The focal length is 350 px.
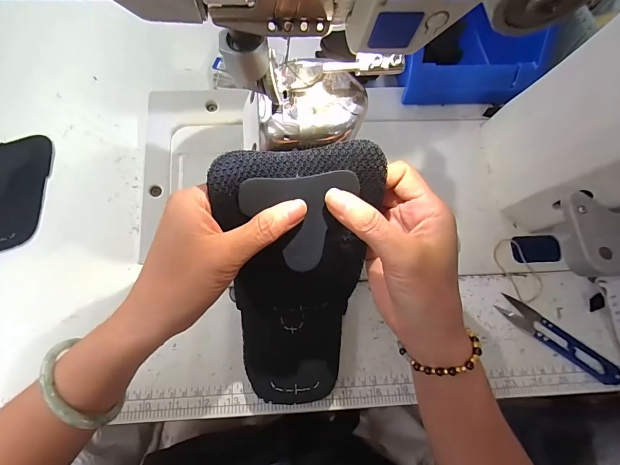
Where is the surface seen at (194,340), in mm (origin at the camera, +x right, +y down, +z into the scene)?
(-110, 102, 327)

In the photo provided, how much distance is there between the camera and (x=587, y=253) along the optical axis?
11.61 inches

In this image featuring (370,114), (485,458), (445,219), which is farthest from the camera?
(370,114)

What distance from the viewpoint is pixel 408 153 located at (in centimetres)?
40.6

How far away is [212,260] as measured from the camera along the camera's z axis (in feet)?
0.630

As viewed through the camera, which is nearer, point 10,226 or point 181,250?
point 181,250

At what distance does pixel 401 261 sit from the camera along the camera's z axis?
0.672 feet

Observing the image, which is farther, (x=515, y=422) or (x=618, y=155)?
(x=515, y=422)

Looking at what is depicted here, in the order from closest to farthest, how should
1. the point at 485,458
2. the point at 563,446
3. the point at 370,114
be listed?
1. the point at 485,458
2. the point at 370,114
3. the point at 563,446

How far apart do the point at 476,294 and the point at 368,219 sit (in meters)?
0.230

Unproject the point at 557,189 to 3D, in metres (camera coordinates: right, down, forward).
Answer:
(0.222, -0.039, 0.338)

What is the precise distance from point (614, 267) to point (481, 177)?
163 millimetres

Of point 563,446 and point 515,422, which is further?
point 515,422

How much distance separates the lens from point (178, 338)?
325 mm

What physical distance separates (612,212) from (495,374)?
0.171 m

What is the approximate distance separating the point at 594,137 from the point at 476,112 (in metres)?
0.153

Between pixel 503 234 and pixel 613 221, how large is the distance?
0.324 feet

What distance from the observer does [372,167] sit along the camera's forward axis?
0.699 feet

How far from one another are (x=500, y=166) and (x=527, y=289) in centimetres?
13.3

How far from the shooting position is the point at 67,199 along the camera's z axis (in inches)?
14.26

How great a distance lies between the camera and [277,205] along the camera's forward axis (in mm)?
212

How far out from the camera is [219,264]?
0.194 m

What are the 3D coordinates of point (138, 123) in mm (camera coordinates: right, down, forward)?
(-204, -130, 406)
